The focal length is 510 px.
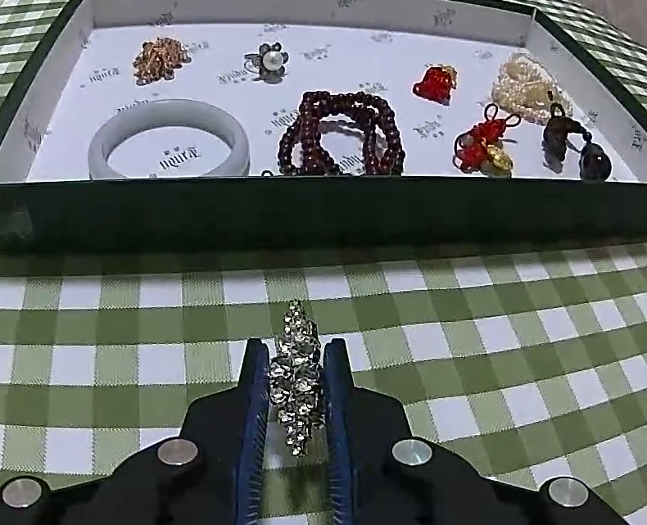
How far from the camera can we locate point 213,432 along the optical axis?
0.087m

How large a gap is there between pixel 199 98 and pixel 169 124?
27 millimetres

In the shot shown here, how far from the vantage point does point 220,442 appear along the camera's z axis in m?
0.084

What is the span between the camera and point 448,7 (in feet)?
1.060

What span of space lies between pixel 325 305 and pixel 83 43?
0.229 meters

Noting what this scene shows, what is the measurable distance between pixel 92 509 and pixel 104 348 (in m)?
0.086

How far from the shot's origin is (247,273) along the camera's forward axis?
0.575 feet

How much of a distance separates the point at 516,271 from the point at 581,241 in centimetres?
4.6

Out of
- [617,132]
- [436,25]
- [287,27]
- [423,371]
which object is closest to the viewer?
[423,371]

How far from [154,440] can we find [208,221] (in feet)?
0.241

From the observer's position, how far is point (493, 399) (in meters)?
0.155

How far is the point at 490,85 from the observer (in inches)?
11.58

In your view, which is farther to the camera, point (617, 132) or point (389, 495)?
point (617, 132)

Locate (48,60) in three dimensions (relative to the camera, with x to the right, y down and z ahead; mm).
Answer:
(-137, -100, 210)

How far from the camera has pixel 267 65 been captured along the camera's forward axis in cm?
25.4

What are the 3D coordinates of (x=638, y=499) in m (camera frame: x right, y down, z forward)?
(0.107, 0.082, 0.133)

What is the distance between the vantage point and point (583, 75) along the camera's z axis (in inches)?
11.47

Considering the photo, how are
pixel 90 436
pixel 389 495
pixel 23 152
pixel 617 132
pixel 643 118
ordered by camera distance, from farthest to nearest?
pixel 617 132
pixel 643 118
pixel 23 152
pixel 90 436
pixel 389 495

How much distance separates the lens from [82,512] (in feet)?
0.222

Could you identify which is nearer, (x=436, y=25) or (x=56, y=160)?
(x=56, y=160)

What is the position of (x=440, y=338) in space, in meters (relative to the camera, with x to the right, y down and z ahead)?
(0.040, 0.026, 0.168)

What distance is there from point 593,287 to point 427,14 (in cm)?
23.2
